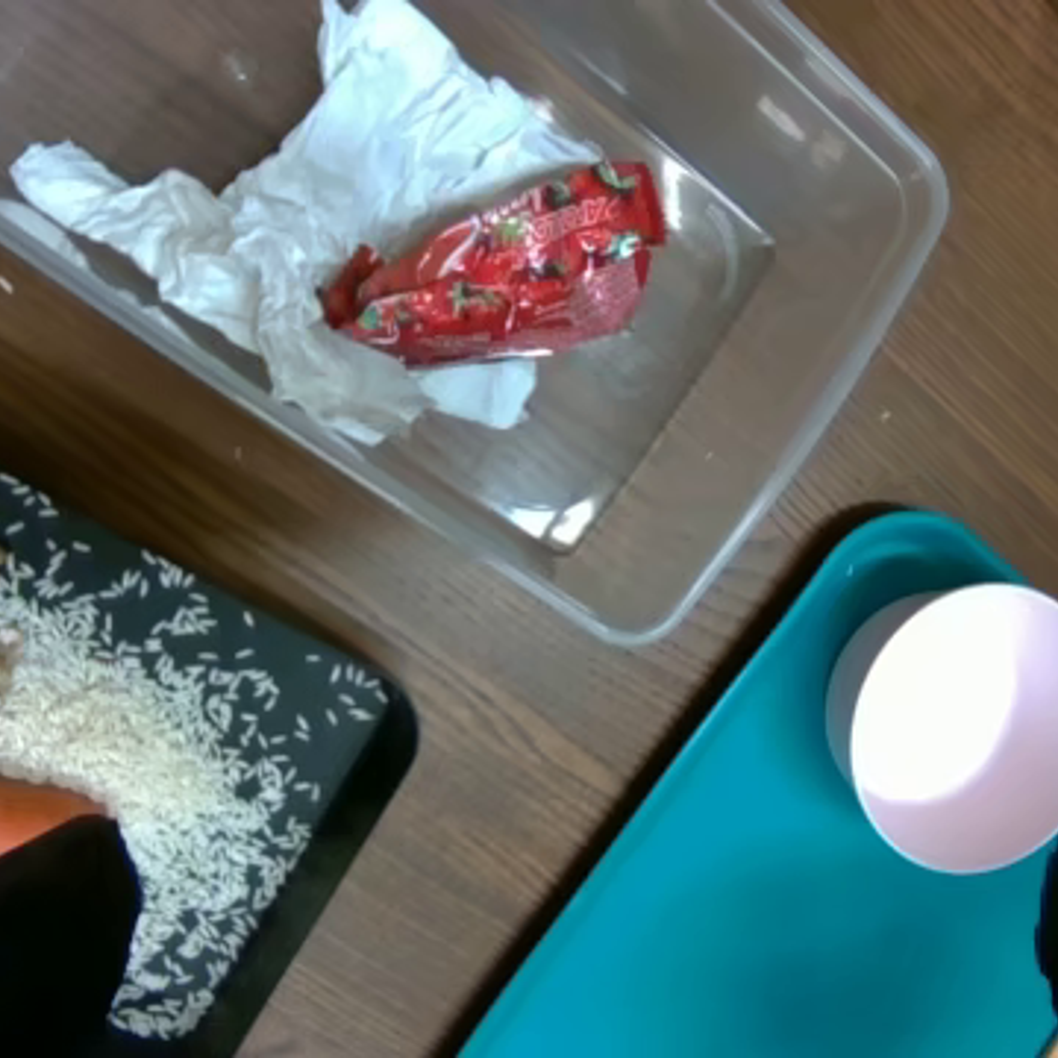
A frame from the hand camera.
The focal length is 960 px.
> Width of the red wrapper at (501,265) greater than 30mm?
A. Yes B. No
A
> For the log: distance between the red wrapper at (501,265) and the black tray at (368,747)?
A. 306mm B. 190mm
B
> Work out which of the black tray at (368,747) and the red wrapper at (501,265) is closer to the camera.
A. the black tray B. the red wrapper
B
